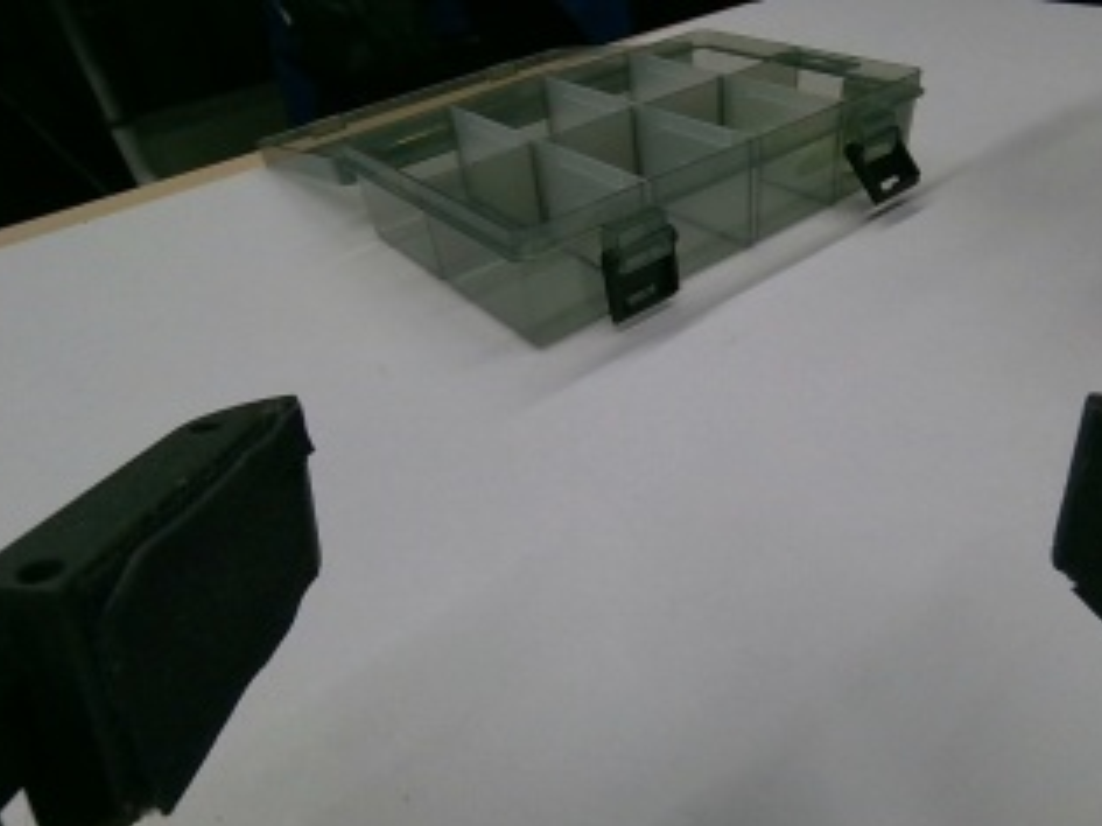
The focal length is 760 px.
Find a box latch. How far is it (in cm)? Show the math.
Position in the image: (641, 267)
Opposite edges: (640, 215), (640, 309)
Apparent size = 309 - 215 = 94 px
True size ≈ 3.0 cm
Distance from the camera = focal length × true size / apparent size = 760 × 3.0 / 94 = 24.3 cm
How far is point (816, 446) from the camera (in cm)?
20.0
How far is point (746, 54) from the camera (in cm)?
35.4
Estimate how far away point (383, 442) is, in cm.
21.4
